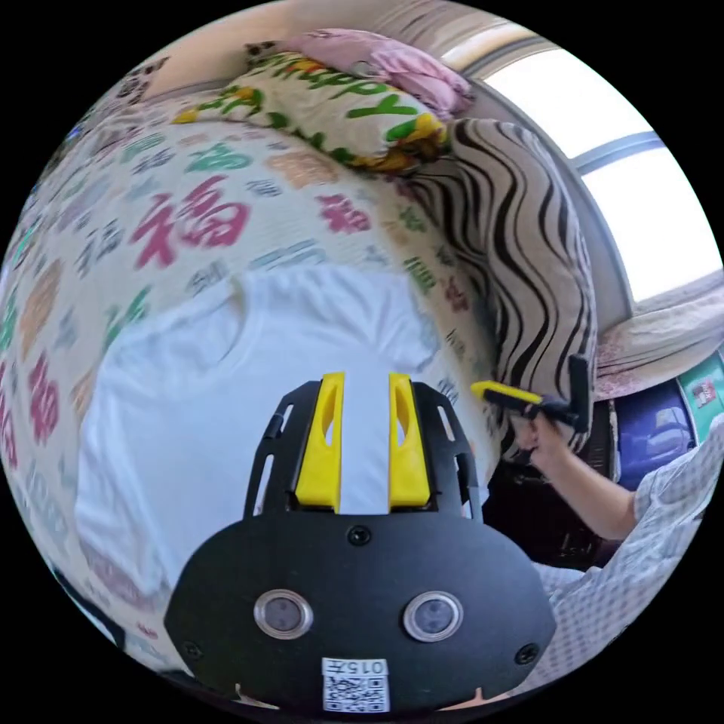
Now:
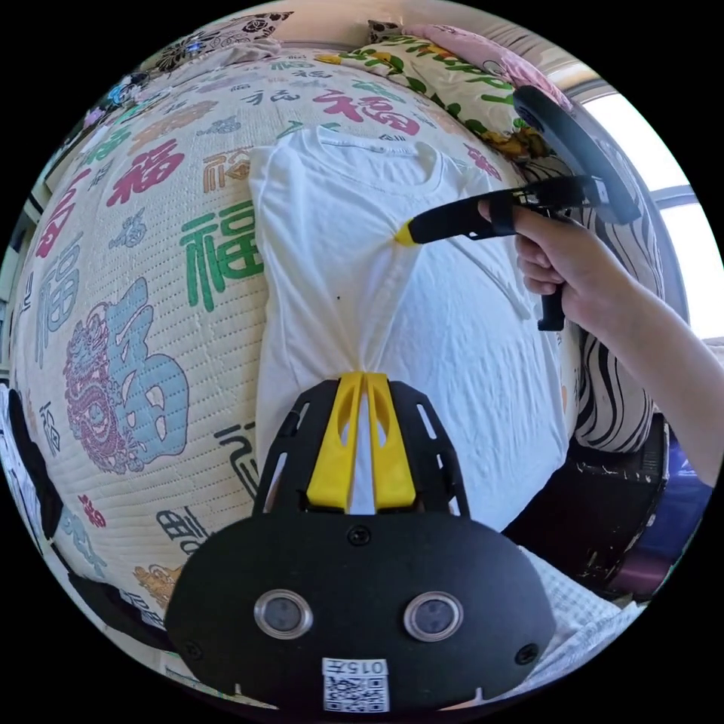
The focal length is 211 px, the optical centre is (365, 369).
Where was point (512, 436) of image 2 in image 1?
hidden
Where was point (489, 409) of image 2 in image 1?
hidden
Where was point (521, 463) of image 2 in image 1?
hidden
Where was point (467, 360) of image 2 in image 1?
hidden
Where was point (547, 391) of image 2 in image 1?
hidden
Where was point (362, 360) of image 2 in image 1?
hidden
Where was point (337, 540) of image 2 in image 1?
on the gripper
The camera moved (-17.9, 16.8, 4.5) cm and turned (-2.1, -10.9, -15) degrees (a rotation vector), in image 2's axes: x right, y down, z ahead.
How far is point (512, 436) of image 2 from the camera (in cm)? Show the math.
Match in image 1: hidden, so can't triangulate
Estimated depth ≈ 25.1 cm
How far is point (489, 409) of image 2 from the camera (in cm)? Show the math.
Match in image 1: hidden, so can't triangulate
Estimated depth ≈ 23.1 cm
